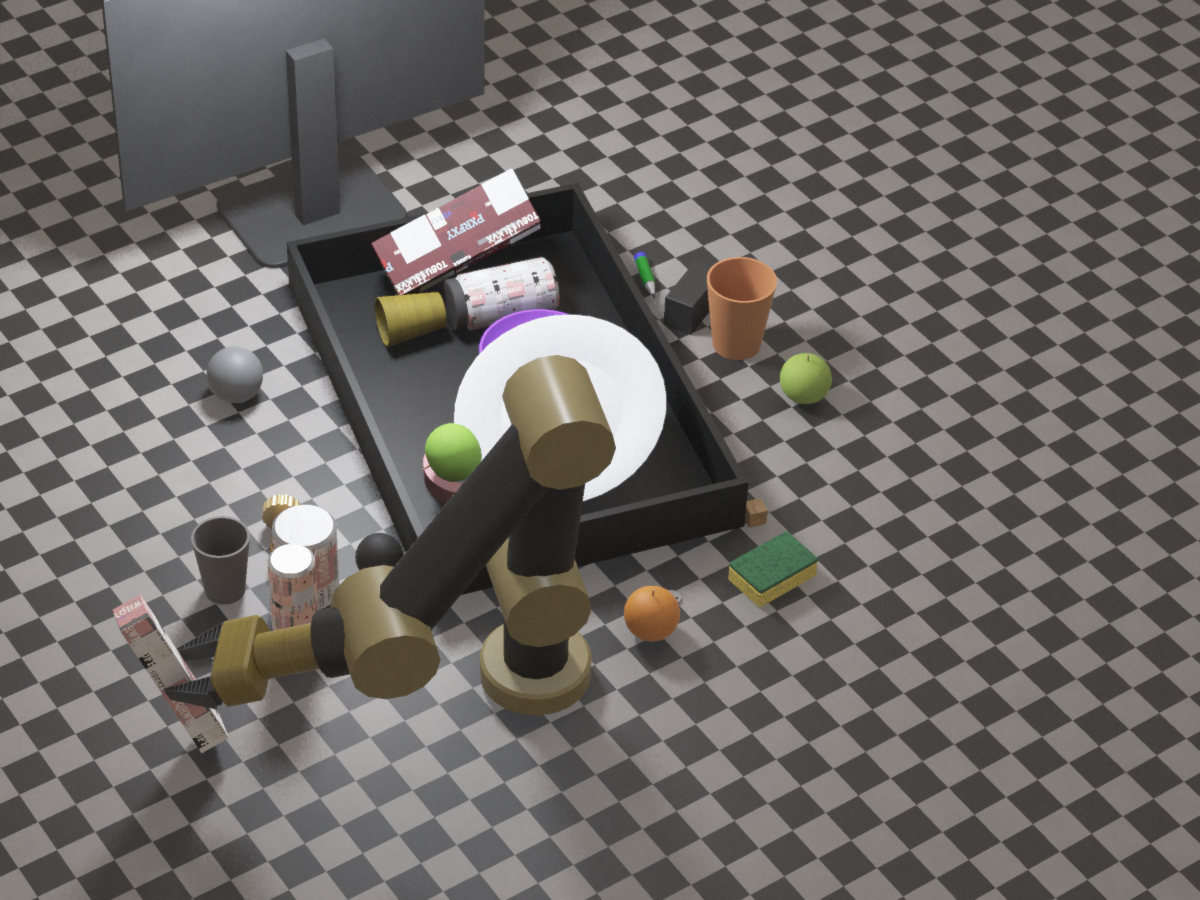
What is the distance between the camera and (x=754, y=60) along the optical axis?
419.6cm

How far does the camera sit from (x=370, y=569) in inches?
121.63

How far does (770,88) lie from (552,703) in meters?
1.23

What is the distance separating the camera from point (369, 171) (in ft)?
13.02

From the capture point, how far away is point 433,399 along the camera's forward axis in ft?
11.98

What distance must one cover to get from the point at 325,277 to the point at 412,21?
0.35 meters

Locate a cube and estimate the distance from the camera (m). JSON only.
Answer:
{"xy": [756, 513], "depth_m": 3.493}

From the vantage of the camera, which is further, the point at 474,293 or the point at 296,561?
the point at 474,293

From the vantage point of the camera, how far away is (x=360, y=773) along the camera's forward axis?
3.21m

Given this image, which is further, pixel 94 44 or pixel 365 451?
pixel 94 44

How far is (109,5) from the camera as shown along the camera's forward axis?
138.68 inches

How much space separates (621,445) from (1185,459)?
0.71m

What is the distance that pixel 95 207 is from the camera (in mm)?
3911

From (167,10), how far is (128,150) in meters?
0.20

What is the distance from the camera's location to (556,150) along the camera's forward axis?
4.03 m

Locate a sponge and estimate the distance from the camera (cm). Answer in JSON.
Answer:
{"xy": [773, 569], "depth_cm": 341.5}

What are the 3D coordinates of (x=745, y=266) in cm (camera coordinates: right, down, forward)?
(18.6, -23.4, 370.9)

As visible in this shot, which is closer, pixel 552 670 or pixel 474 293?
pixel 552 670

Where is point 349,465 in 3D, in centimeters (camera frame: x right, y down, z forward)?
(-30.7, 1.9, 356.4)
